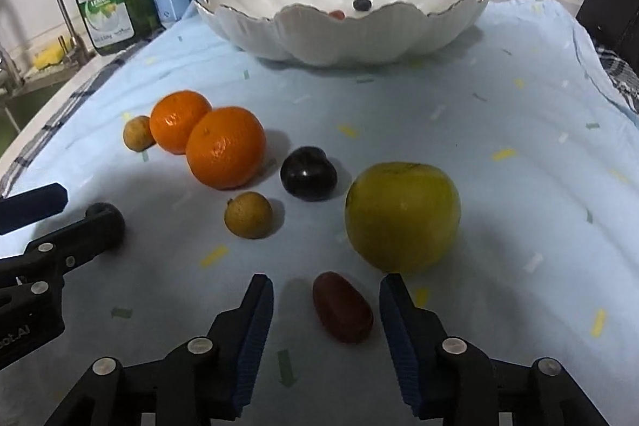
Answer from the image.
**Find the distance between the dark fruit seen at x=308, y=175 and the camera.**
16.1 centimetres

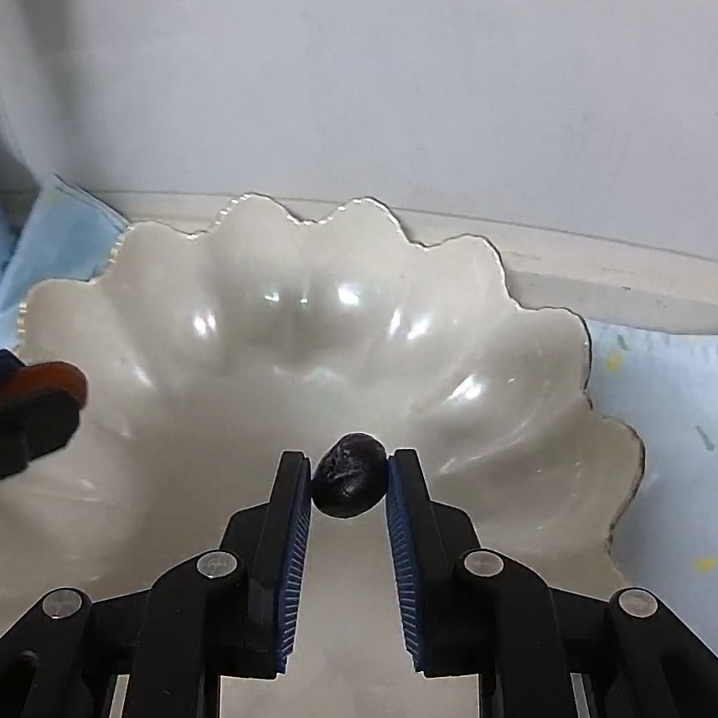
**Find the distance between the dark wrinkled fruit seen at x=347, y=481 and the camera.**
11.6 centimetres

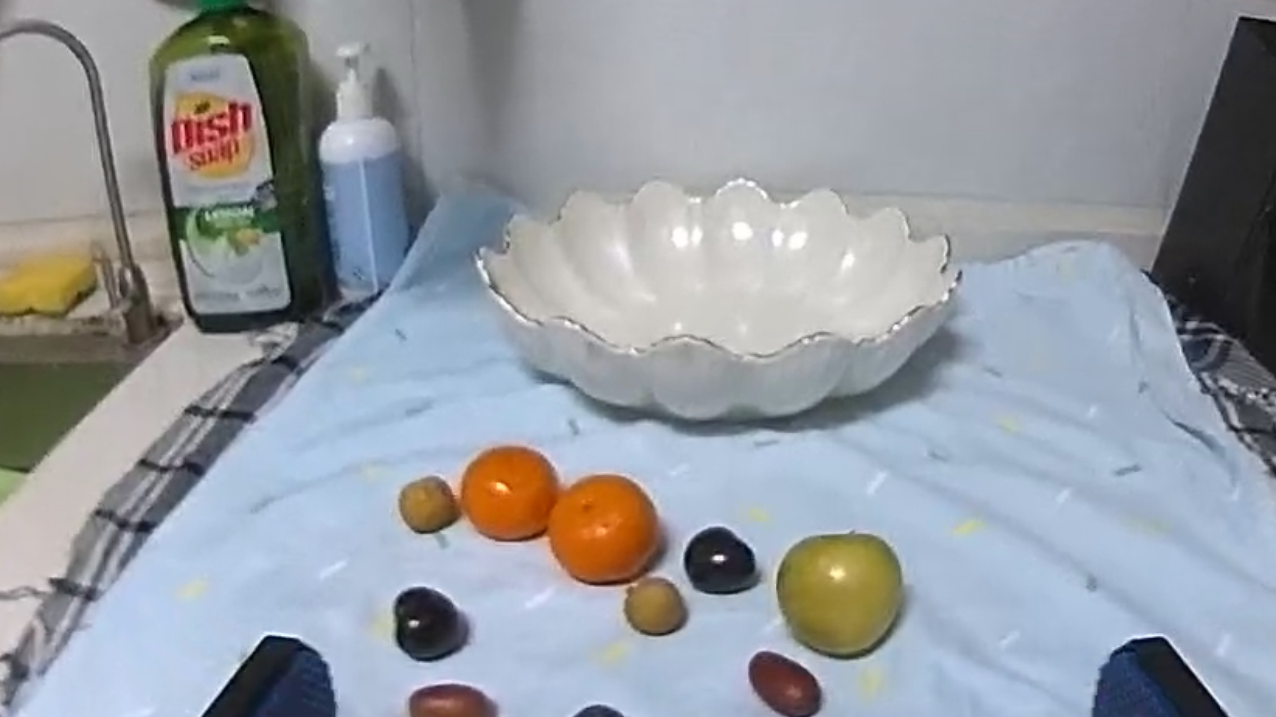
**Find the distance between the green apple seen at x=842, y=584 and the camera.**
34.0 centimetres

